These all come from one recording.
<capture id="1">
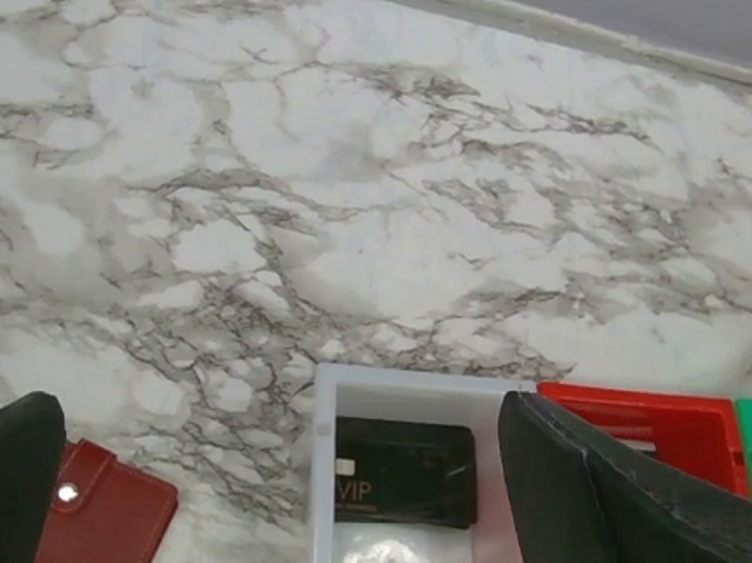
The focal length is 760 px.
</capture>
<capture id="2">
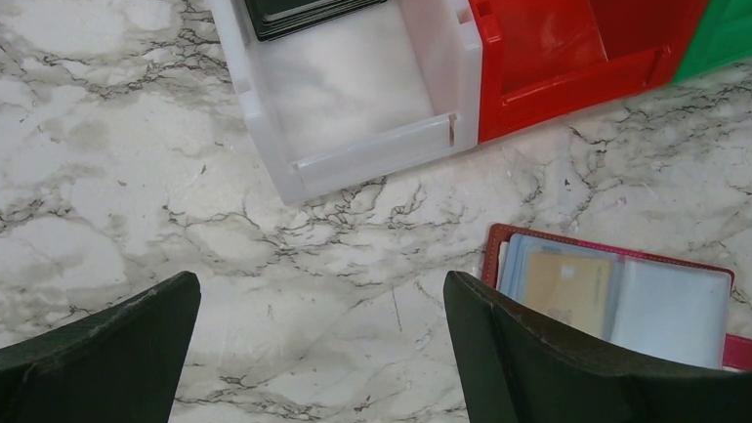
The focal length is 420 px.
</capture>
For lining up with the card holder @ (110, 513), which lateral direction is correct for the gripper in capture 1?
Left
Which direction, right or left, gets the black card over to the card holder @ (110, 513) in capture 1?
Left
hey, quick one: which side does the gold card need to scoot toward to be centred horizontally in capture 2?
Left
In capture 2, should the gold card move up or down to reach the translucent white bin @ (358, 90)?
Up
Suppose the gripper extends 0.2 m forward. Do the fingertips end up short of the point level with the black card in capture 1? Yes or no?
No
